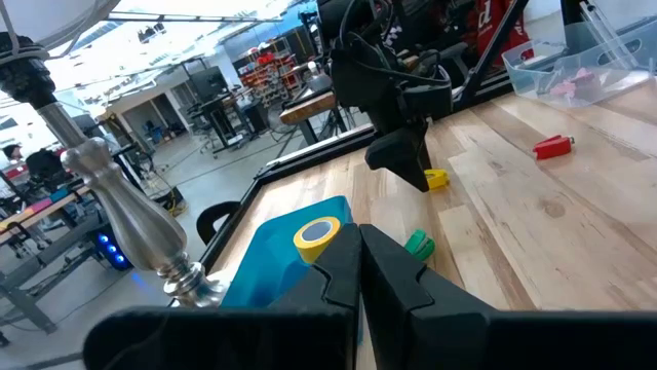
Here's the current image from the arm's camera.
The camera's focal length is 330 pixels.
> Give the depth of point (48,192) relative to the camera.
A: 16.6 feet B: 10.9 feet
B
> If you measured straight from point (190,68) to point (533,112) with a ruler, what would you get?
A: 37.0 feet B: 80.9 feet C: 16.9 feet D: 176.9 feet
C
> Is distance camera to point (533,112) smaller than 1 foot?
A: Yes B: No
B
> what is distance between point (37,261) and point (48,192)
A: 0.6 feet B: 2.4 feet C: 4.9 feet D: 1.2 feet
B
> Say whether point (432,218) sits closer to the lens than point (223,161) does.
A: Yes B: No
A
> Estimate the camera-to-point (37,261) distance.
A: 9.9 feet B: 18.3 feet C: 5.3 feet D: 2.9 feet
A
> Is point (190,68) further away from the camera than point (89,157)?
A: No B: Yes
B
